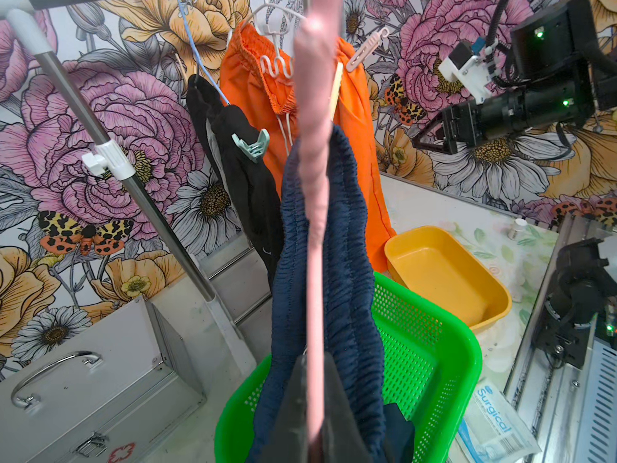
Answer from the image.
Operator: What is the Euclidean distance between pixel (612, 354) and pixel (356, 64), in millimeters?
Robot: It's about 626 millimeters.
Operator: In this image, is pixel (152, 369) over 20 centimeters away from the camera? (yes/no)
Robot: Yes
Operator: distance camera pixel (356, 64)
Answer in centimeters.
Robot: Around 37.2 centimeters.
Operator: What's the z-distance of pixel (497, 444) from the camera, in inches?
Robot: It's about 14.9 inches away.
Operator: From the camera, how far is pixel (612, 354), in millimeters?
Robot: I'd estimate 434 millimeters.
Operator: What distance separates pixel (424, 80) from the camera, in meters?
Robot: I'd say 0.736 meters.
